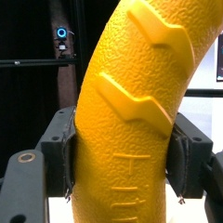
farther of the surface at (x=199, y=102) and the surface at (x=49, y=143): The surface at (x=199, y=102)
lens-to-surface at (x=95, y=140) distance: 7.4 centimeters
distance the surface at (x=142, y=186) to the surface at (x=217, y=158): 2.7 centimeters
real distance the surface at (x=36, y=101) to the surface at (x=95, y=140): 137.0 centimeters
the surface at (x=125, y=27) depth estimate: 6.7 centimeters
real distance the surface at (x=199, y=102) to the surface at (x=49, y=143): 164.0 centimeters
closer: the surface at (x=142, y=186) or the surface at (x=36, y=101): The surface at (x=142, y=186)
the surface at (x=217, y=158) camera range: 7.0 centimeters
